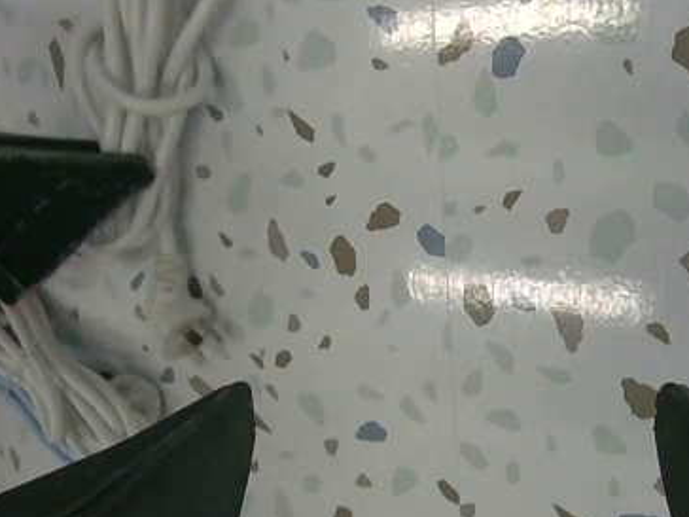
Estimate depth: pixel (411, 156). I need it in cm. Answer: ~31.2 cm
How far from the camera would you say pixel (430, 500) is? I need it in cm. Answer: ~35.1 cm
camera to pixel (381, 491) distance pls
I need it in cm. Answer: ~37.0 cm
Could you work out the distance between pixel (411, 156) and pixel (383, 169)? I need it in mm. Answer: ~16 mm
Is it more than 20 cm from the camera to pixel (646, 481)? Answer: yes
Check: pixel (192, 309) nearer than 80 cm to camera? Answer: yes
